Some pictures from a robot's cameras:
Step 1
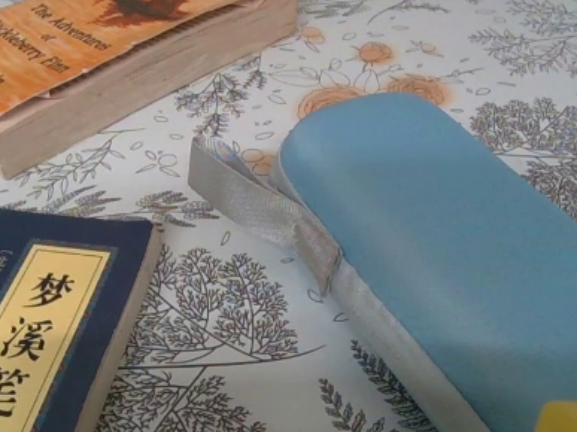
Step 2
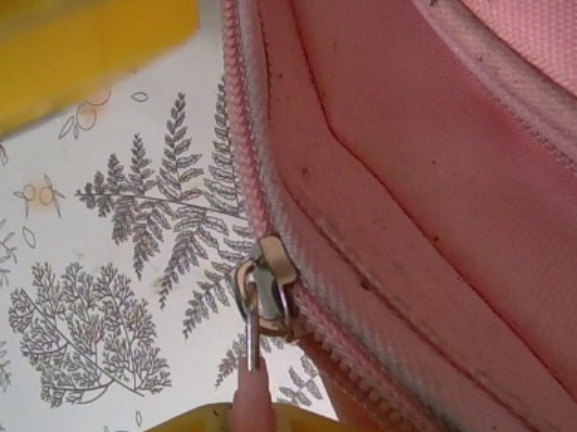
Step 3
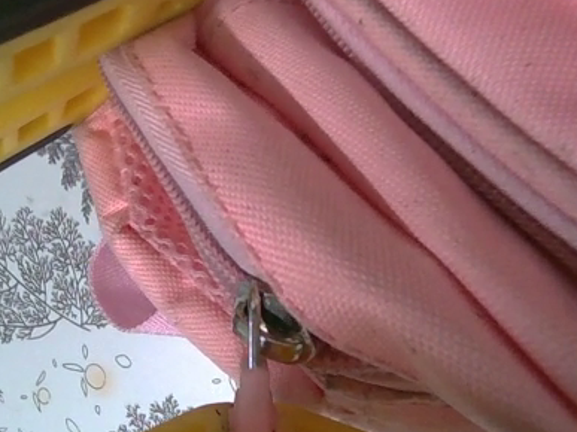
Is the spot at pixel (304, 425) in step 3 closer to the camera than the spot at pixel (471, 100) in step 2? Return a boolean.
true
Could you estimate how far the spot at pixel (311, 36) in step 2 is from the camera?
approx. 14.1 cm
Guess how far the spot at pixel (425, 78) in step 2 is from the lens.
approx. 14.1 cm
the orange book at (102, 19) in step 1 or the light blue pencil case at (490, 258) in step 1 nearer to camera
the light blue pencil case
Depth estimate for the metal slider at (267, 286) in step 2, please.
approx. 9.9 cm
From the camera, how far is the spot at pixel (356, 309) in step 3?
approx. 8.2 cm
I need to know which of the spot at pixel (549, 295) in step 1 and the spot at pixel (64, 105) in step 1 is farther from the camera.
the spot at pixel (64, 105) in step 1
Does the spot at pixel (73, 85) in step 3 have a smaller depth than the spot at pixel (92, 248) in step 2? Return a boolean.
true
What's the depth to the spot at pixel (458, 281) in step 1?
approx. 16.4 cm
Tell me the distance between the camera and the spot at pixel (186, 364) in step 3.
approx. 18.8 cm
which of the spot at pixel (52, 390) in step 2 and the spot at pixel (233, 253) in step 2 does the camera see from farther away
the spot at pixel (52, 390) in step 2
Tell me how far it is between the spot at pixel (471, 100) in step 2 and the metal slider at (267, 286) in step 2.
approx. 7.2 cm
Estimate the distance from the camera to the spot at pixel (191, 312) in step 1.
approx. 20.0 cm
